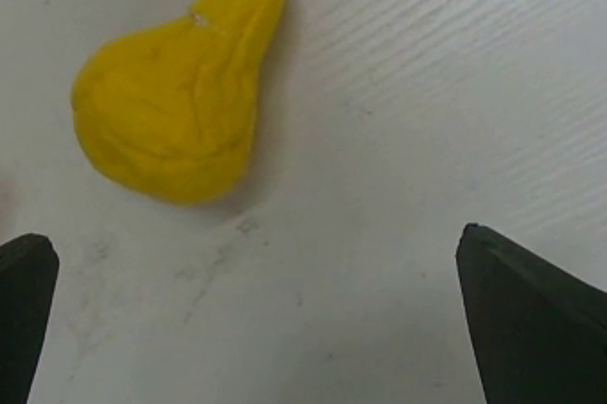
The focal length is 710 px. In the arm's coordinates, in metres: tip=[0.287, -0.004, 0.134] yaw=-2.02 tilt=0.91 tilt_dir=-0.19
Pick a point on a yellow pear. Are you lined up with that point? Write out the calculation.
Yellow pear: pixel (164, 103)
Going straight down, the gripper lands at: (368, 205)
Offset right in the picture ≈ -0.051 m
Offset up in the picture ≈ 0.037 m
Picture right, in the arm's axes = (cos(yaw), sin(yaw)) = (cos(-2.02), sin(-2.02)) = (-0.434, -0.901)
Picture up, in the arm's axes = (-sin(yaw), cos(yaw)) = (0.901, -0.434)
Move = offset right × picture right + offset up × picture up = -0.051 × (-0.434, -0.901) + 0.037 × (0.901, -0.434) = (0.055, 0.030) m
Goal = tip + move = (0.287, -0.004) + (0.055, 0.030) = (0.342, 0.026) m
Length of the move = √(0.055² + 0.030²) = 0.063 m
Lined up (within 0.02 m)? 0.063 ≥ 0.02, so no
